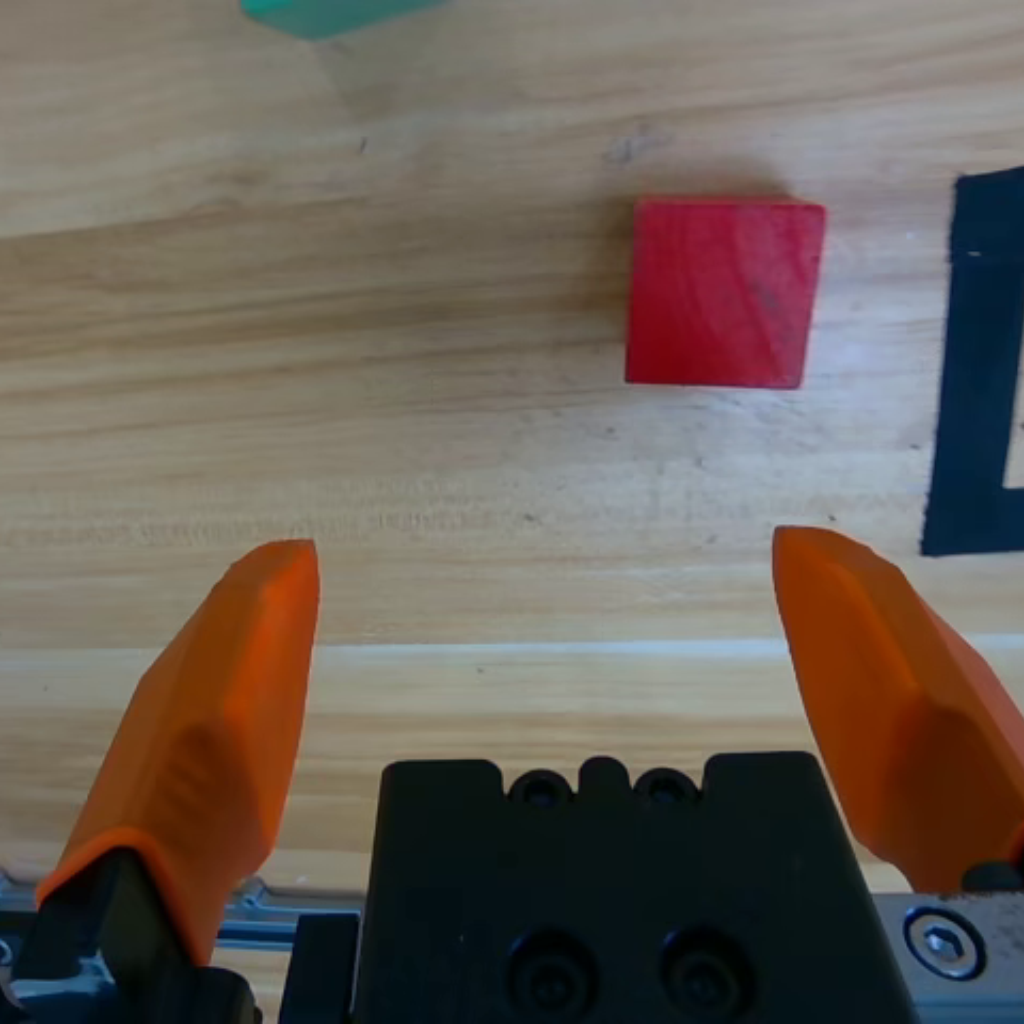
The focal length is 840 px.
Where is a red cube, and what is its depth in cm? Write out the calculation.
Position in the image: (726, 267)
Edge pixels: (721, 384), (729, 199)
Apparent size = sqrt((729 - 721)^2 + (384 - 199)^2) = 185 px
Actual size: about 4.0 cm
Distance = focal length * actual size / apparent size = 840 * 4.0 / 185 = 18.2 cm
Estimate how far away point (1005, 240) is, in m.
0.21
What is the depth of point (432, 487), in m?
0.26
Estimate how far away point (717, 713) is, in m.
0.27
